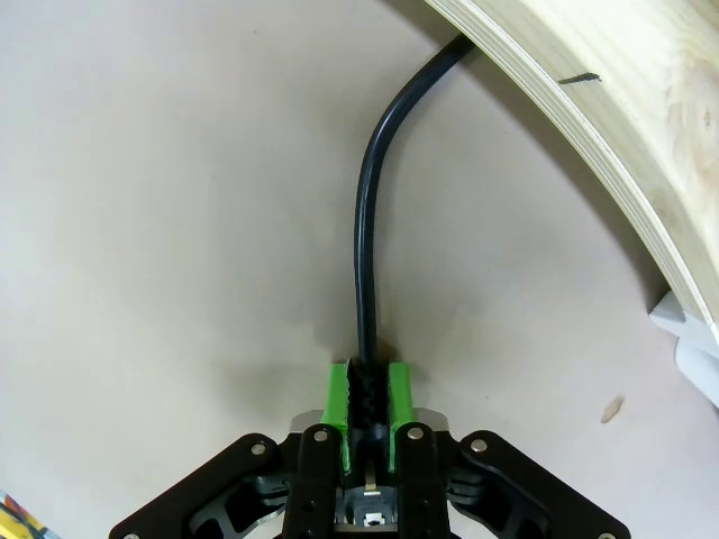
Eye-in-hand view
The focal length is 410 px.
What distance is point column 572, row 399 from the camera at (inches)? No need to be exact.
7in
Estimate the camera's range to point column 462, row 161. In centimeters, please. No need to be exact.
13cm
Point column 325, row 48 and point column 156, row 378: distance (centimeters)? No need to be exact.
15cm
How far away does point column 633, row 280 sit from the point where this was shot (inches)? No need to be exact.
6in
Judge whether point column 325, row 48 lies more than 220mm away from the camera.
nope
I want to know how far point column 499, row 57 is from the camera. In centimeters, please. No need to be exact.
9cm
